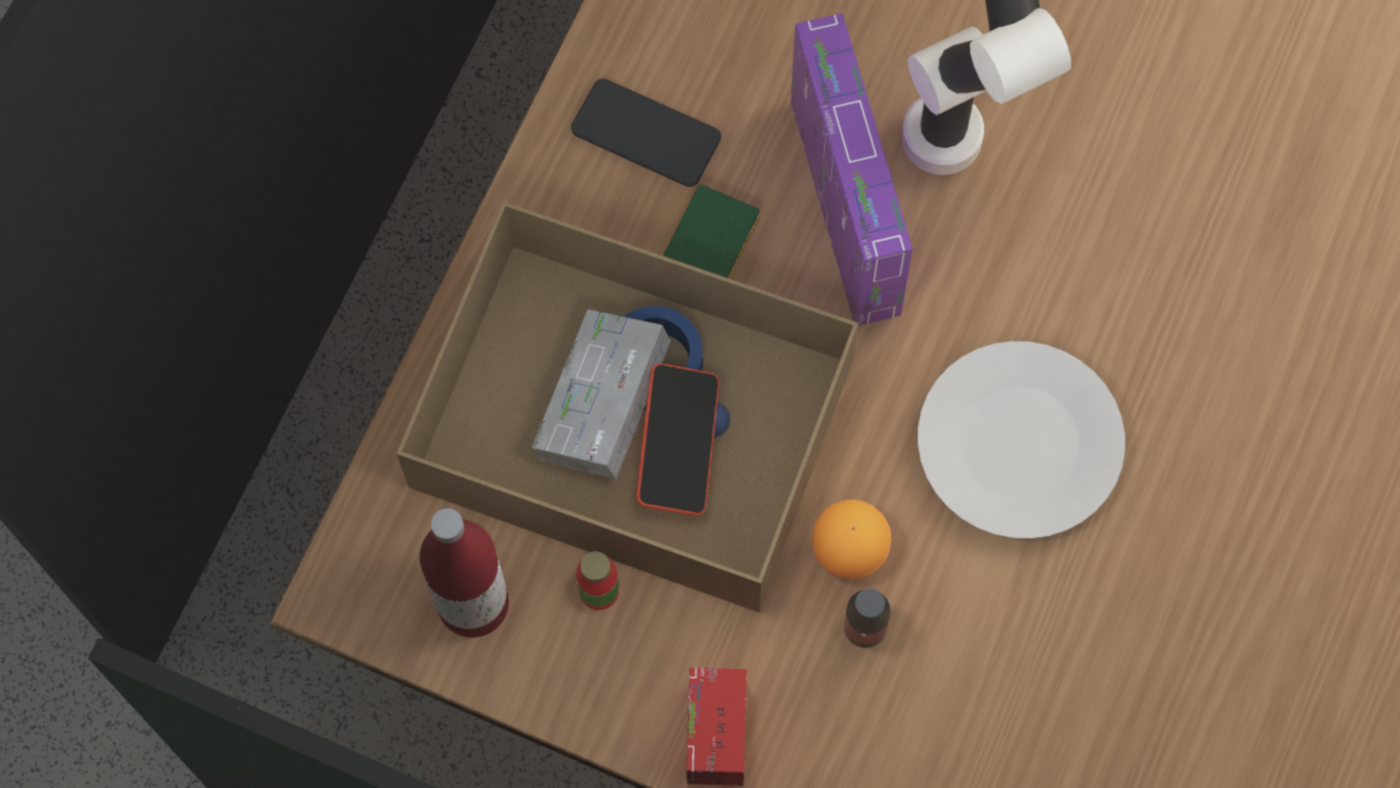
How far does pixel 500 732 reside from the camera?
368.7cm

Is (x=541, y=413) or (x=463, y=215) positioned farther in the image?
(x=463, y=215)

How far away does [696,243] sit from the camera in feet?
10.018

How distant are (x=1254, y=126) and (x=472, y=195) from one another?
1.240 metres

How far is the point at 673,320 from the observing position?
9.853 feet

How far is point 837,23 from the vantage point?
295.4 cm

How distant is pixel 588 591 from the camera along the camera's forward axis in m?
2.888

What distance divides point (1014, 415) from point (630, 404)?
0.425 meters

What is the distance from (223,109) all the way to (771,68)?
0.616 meters

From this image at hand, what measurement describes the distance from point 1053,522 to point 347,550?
75.1cm

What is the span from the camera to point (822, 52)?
2944mm

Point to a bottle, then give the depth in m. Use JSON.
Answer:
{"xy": [597, 581], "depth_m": 2.868}

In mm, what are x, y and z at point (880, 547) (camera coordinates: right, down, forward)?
(188, 160, 2908)

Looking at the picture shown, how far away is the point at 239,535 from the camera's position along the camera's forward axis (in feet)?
12.391

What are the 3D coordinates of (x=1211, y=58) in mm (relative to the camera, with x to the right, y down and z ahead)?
(577, -379, 3155)

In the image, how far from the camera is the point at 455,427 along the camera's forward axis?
9.896 feet

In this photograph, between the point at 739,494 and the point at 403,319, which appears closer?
the point at 739,494
